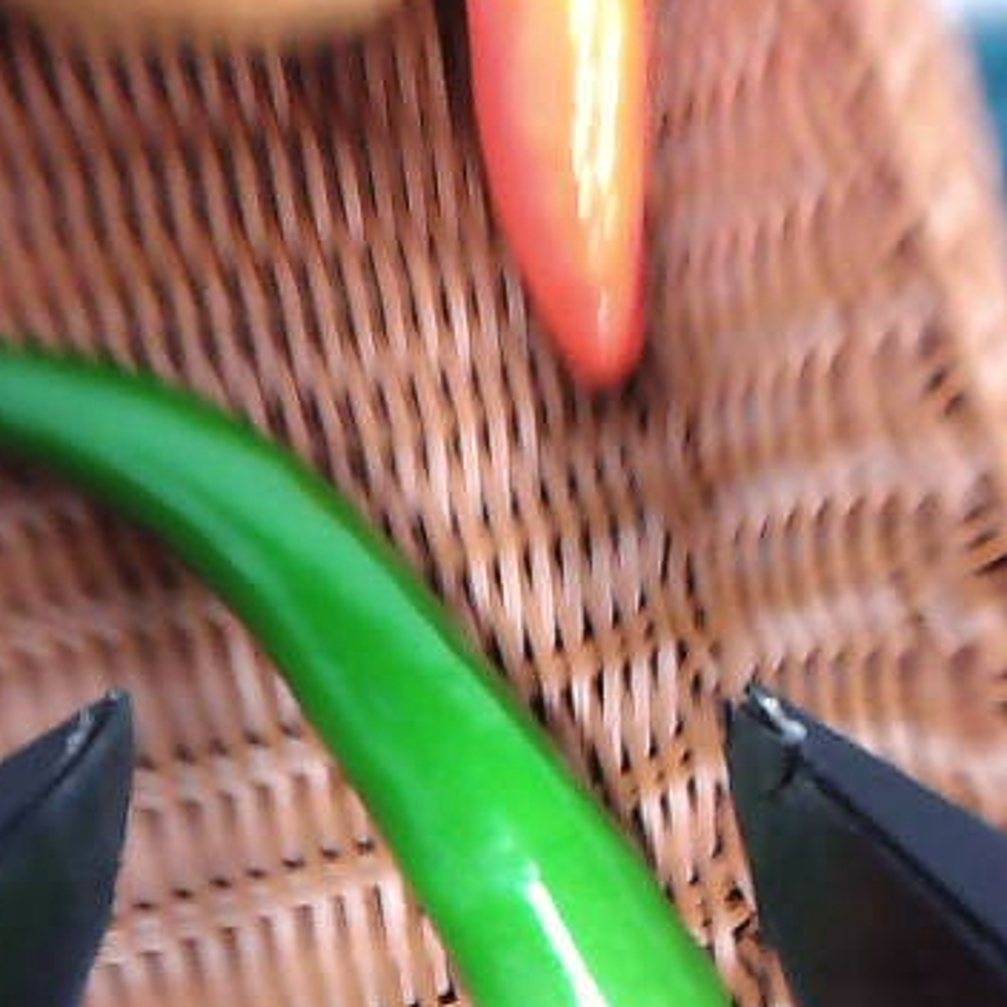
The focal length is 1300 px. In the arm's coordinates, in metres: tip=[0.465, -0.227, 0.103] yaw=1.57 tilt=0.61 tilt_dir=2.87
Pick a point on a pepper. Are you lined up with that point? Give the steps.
Pepper: pixel (361, 639)
Going straight down, the gripper lands at: (379, 781)
Error right in the picture ≈ -0.003 m
Error up in the picture ≈ 0.018 m
Picture right, in the arm's axes = (cos(yaw), sin(yaw)) = (cos(1.57), sin(1.57)) = (0.001, 1.000)
Picture up, in the arm's axes = (-sin(yaw), cos(yaw)) = (-1.000, 0.001)
Move = error right × picture right + error up × picture up = -0.003 × (0.001, 1.000) + 0.018 × (-1.000, 0.001) = (-0.018, -0.003) m
Goal = tip + move = (0.465, -0.227) + (-0.018, -0.003) = (0.447, -0.230) m
Distance to move = √((-0.018)² + (-0.003)²) = 0.018 m
Lined up (within 0.02 m)? 0.018 < 0.02, so yes
